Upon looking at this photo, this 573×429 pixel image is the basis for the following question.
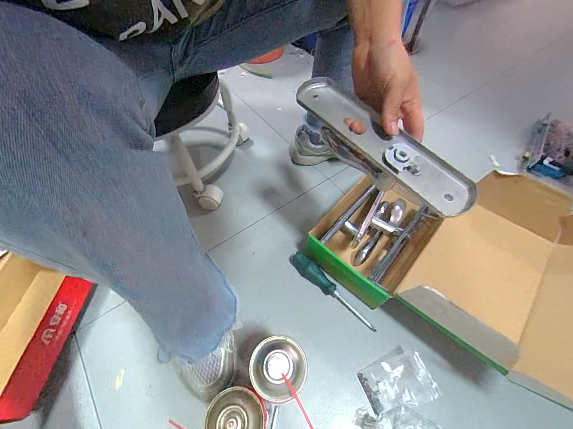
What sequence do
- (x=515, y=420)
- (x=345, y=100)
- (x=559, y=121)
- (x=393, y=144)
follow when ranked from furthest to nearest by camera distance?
(x=559, y=121), (x=515, y=420), (x=345, y=100), (x=393, y=144)

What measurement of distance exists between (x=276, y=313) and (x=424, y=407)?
0.868 ft

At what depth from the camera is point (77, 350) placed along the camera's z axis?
441 mm

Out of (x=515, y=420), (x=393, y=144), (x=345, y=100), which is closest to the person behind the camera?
(x=393, y=144)

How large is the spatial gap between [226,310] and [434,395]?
331 mm

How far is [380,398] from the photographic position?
401mm

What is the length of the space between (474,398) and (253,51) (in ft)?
2.121

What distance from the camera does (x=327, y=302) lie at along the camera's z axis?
0.489m

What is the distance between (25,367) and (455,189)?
59.7 cm

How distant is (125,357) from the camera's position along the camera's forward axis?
436mm

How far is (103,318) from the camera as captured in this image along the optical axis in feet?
1.517

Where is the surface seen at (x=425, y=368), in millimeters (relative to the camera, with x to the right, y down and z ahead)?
(214, 236, 400)

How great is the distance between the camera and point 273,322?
470 mm

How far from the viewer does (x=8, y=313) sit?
46.3 cm

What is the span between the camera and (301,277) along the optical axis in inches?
20.28

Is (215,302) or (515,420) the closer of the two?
(215,302)

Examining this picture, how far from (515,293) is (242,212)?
0.514 meters

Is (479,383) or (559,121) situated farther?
(559,121)

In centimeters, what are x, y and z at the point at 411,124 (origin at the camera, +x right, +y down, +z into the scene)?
(13.7, -9.8, 28.5)

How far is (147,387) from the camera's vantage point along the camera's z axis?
41.1 centimetres

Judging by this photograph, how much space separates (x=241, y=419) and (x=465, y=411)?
351 mm

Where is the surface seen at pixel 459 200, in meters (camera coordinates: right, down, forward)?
(0.168, -0.013, 0.253)
